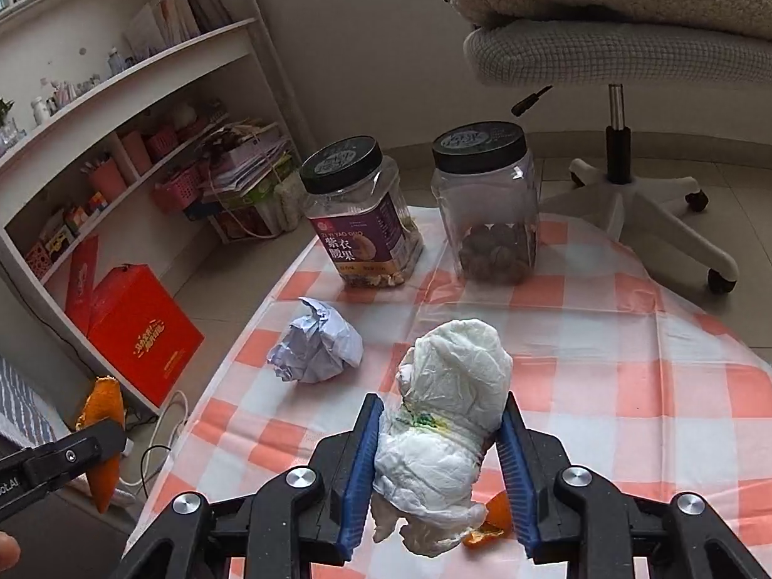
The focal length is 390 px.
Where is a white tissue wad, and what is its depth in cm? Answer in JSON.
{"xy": [317, 343], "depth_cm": 36.4}
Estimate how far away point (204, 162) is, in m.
1.04
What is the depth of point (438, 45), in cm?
97.1
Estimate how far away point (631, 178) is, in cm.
67.7
